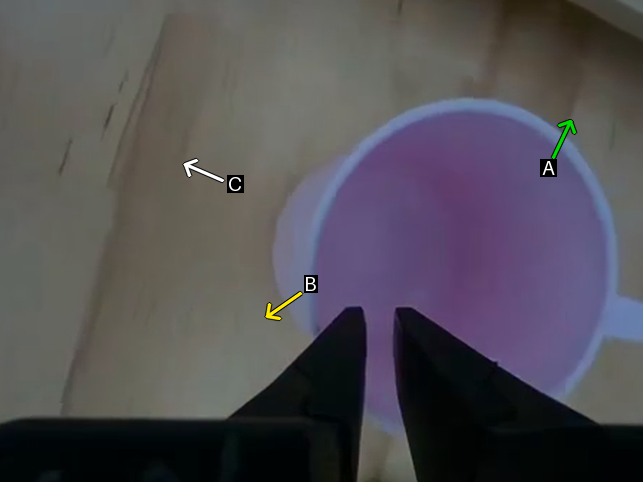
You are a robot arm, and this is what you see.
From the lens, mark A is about nine inches away.
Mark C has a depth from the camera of seven inches.
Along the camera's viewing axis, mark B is eight inches out.
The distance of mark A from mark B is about seven inches.
